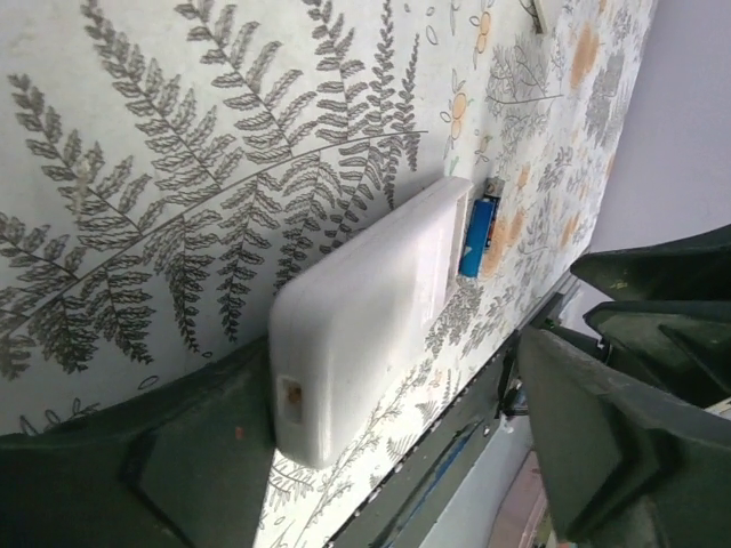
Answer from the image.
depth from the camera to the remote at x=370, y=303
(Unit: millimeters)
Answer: 133
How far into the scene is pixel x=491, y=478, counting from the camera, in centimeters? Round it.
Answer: 59
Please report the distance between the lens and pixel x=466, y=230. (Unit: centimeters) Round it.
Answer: 26
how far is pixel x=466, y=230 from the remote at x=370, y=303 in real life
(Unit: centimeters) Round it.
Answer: 14
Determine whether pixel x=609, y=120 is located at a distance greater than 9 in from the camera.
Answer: yep
